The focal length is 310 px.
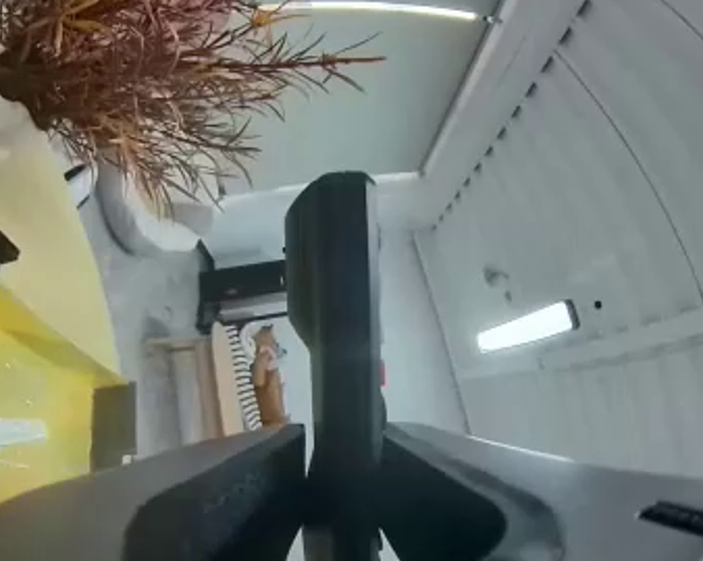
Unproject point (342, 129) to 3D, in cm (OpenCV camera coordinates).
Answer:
(-7.2, -126.5, 247.1)

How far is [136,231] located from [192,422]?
4.628 feet

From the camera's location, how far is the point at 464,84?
2227mm

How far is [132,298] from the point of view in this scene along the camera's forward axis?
5.409 ft

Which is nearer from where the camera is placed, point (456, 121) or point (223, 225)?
point (456, 121)

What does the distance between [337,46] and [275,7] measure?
1.589 feet

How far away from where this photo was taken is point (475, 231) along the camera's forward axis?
3205 millimetres

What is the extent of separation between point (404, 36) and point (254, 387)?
3210 millimetres

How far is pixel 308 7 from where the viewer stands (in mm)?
1451

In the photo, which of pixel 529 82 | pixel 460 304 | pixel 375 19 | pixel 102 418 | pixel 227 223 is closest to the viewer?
pixel 102 418

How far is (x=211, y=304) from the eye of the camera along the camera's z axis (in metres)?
2.983

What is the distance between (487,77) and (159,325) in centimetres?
300.1

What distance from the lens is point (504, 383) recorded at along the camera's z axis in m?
2.972

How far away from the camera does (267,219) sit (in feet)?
10.087

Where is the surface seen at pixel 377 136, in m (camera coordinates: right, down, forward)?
(0.238, -1.285, 2.634)

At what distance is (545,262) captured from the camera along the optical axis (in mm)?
2288

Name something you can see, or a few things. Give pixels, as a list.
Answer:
- remote control (335, 343)

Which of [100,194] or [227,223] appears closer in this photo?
[100,194]
